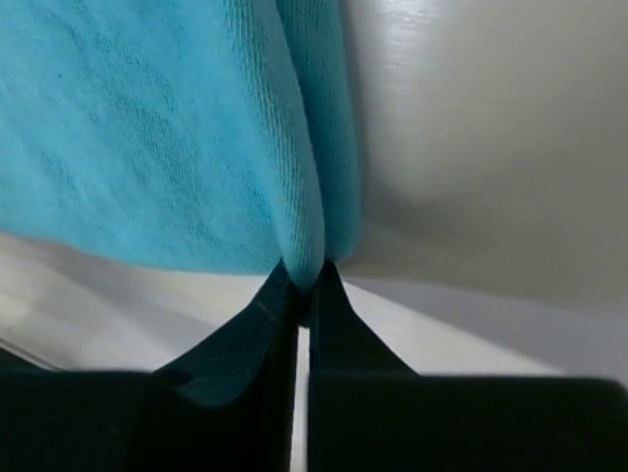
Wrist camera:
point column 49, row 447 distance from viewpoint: 3.3 centimeters
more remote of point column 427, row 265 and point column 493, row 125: point column 427, row 265
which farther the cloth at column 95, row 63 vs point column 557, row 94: the cloth at column 95, row 63
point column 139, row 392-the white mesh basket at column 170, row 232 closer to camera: not in this picture
